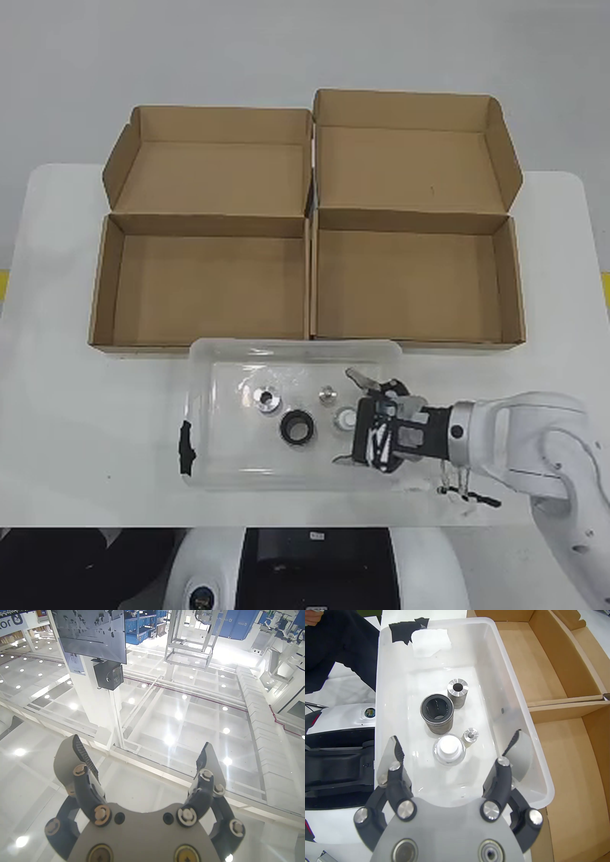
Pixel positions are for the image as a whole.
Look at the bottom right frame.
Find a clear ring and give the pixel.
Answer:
(448, 750)

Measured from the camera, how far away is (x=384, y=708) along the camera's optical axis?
0.158 meters

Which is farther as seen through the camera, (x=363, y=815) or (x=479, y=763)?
(x=479, y=763)

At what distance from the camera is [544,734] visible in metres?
0.235

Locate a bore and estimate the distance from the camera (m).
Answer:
[458,691], 0.203 m

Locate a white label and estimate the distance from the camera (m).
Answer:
(431,642), 0.211 m

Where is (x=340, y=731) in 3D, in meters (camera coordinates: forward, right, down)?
(0.449, -0.477, 0.001)

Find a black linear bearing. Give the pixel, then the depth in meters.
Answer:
(436, 715), 0.236 meters

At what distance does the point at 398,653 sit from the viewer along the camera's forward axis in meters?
0.218

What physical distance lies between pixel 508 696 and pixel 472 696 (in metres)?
0.103

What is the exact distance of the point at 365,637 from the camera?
0.374 metres

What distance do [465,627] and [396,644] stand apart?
0.129 meters

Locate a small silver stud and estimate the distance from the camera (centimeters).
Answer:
(471, 736), 18.9 centimeters

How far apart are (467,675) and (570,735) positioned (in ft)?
0.896

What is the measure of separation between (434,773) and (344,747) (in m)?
0.632

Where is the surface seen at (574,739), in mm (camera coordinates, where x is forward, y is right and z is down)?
(235, 268, 19)

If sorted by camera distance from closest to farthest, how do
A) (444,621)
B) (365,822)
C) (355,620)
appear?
1. (365,822)
2. (444,621)
3. (355,620)

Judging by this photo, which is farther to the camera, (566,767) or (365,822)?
(566,767)

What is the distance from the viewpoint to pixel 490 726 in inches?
9.45

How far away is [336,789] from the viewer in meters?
0.461

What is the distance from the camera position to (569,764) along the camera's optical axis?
0.220m

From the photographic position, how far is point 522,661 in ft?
0.932
